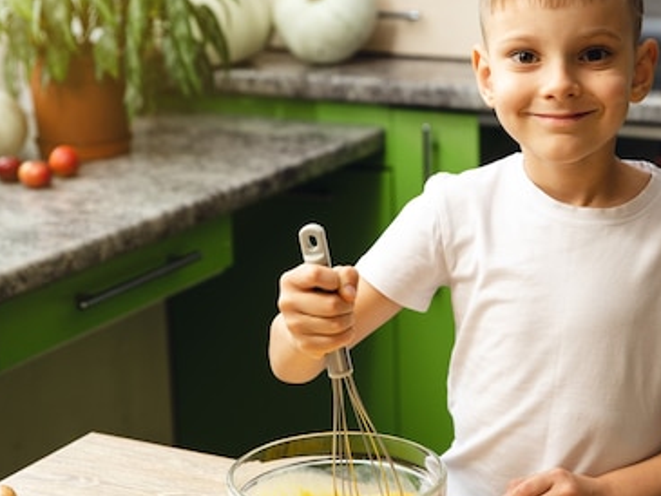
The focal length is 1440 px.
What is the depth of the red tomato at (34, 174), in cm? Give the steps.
Edge pixels: (17, 174), (51, 174)
Actual size ~ 5.3 cm
Apparent size = 51 - 17 = 34 px
Depth = focal length * actual size / apparent size = 1440 * 5.3 / 34 = 224.5 cm
